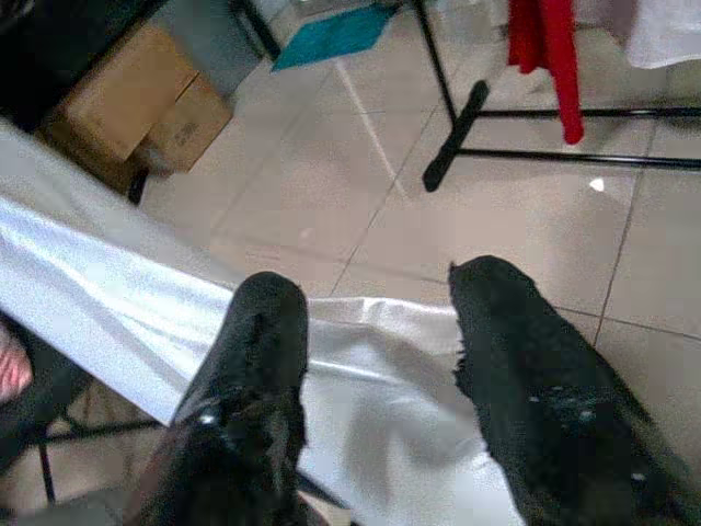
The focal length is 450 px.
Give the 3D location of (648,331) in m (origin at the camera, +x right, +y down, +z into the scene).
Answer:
(0.512, 0.129, 0.755)

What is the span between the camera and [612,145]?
963 mm

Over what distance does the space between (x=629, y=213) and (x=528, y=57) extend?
36.4cm

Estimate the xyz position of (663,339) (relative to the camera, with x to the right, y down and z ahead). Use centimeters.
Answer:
(52.6, 13.9, 74.0)

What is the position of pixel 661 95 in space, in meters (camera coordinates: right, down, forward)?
(0.686, -0.358, 0.974)

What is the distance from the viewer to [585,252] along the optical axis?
0.842 m

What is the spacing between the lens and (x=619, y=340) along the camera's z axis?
0.761 m

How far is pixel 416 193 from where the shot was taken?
1.089m

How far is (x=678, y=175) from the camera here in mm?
865

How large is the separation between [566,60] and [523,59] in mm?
149

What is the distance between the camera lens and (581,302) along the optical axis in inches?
31.58

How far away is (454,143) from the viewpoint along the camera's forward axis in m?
1.105

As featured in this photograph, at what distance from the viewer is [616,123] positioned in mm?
997

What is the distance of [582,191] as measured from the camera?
0.918 metres
